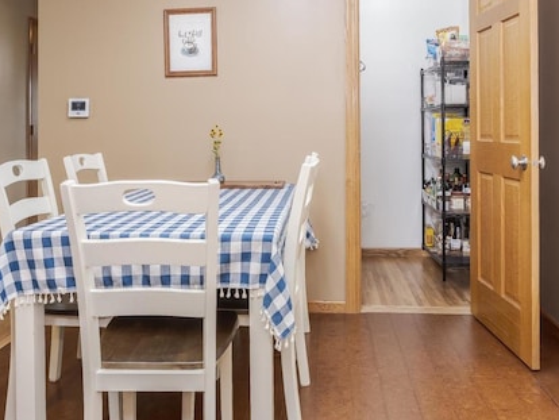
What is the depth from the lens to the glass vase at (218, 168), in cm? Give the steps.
Edge pixels: (215, 155), (221, 184)
Real span across the view ≈ 17.0 cm
Apparent span = √((221 - 215)² + (184 - 155)²) = 30 px
Focal length ≈ 600 px
Depth = focal length · real span / apparent span = 600 · 17.0 / 30 = 340.0 cm
